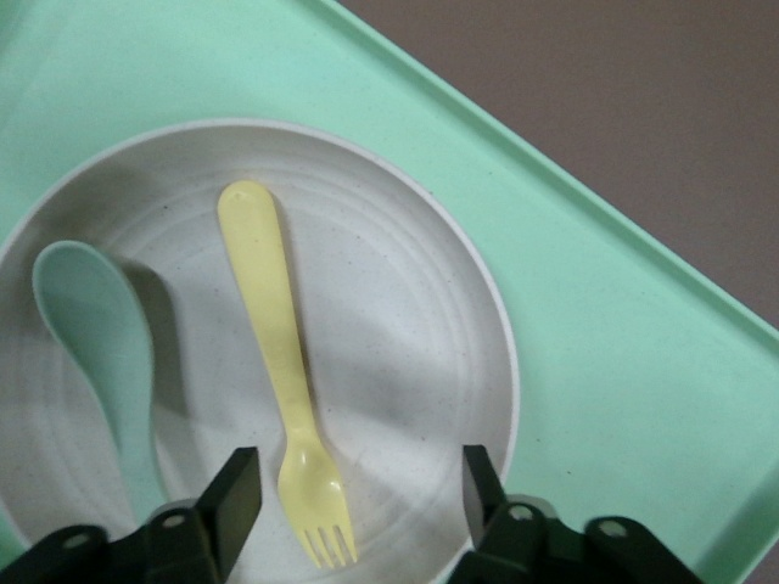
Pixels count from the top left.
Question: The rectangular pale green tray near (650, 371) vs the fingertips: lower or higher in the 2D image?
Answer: higher

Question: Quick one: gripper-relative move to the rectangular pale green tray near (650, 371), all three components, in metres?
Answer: 0.119 to the right, 0.023 up, 0.034 forward

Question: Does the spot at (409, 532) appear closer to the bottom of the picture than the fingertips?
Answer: yes

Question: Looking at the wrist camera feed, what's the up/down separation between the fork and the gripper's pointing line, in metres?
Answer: 0.026 down

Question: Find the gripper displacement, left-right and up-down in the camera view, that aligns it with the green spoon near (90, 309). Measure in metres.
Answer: 0.096 to the left, 0.054 up

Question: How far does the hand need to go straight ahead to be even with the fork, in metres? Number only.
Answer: 0.025

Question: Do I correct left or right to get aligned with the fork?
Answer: left

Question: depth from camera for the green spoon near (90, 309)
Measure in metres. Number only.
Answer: 0.166

